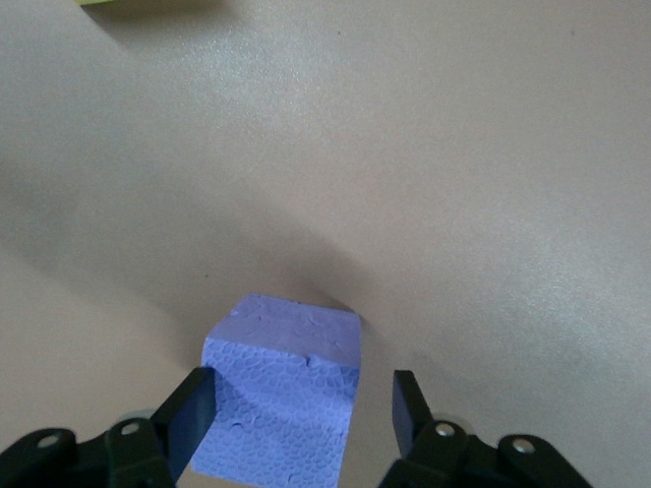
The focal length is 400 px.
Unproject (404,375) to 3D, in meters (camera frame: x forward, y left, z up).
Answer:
(0.148, -0.028, -0.048)

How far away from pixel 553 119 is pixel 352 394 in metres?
0.151

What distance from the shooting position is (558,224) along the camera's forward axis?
0.613 feet

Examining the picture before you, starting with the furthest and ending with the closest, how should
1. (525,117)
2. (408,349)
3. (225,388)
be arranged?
1. (408,349)
2. (525,117)
3. (225,388)

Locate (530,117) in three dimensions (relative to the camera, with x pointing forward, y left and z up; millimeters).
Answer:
(180, -93, 60)

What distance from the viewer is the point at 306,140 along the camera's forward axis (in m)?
0.190

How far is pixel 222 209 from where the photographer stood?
0.199 m

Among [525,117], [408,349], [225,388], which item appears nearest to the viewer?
[225,388]

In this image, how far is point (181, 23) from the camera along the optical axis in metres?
0.186

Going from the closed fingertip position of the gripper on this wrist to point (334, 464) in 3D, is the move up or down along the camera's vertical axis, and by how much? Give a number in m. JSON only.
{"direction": "down", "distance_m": 0.020}

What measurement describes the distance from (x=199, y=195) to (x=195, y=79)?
0.056m

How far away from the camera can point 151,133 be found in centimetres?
19.5

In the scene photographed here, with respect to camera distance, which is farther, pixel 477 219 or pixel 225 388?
pixel 477 219

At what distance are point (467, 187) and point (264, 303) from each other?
0.112 metres

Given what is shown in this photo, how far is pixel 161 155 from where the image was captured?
197mm

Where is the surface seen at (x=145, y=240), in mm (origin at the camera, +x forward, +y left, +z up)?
(205, 95, 4)

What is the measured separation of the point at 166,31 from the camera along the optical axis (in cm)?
18.7

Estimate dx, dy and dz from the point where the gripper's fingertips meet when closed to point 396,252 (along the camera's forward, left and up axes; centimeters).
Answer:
(3.1, -4.4, 6.0)

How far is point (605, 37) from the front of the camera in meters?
0.172

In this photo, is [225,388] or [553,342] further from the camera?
[553,342]

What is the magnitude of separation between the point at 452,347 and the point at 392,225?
7.0 cm

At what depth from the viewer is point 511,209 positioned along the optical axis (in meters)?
0.188

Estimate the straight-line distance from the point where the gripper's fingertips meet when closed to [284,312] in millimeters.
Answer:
39

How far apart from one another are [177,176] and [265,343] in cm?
10.2

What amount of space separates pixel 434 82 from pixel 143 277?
0.575 ft

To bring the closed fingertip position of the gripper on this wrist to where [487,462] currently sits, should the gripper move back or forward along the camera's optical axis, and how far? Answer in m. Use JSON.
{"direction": "back", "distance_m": 0.060}

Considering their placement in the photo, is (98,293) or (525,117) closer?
(525,117)
